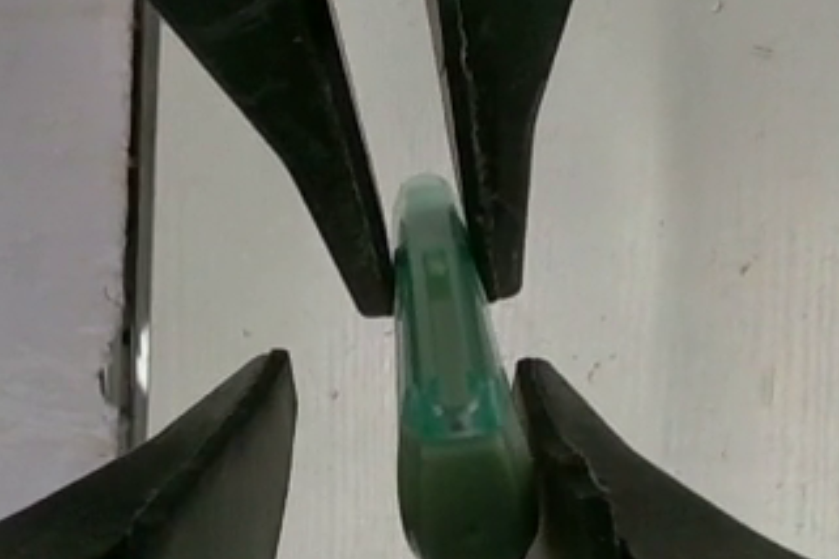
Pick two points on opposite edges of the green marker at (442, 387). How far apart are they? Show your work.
Physical span ≈ 1.2 cm
Opposite edges: (399, 388), (509, 386)
Span in the image = √((509 - 399)² + (388 - 386)²) = 110 px
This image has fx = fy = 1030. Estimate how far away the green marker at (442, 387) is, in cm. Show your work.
Depth = focal length × physical span / span in the image = 1030 × 1.2 / 110 = 11.2 cm
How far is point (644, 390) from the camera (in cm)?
32.4
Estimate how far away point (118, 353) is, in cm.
36.5
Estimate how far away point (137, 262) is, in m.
0.365
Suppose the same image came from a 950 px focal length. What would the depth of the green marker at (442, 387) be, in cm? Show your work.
Depth = focal length × physical span / span in the image = 950 × 1.2 / 110 = 10.4 cm
